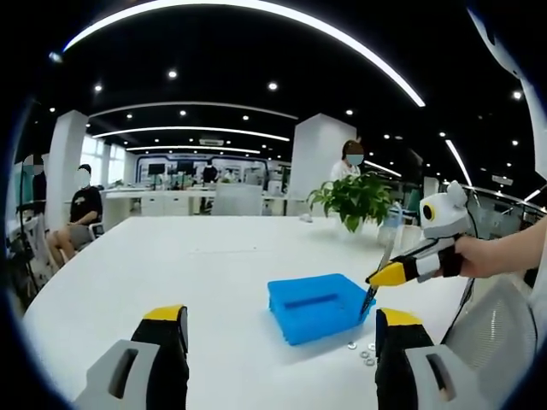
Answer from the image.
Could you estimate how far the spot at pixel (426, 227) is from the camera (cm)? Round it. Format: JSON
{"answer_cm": 22}

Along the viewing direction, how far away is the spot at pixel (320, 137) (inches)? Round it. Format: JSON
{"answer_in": 115}

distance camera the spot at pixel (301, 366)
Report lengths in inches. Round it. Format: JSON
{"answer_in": 7}

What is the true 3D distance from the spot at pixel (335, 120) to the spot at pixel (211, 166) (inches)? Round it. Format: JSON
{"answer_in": 139}

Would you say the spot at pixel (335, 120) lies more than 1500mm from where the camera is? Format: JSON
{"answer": true}

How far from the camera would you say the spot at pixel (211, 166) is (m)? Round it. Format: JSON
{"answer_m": 4.70}

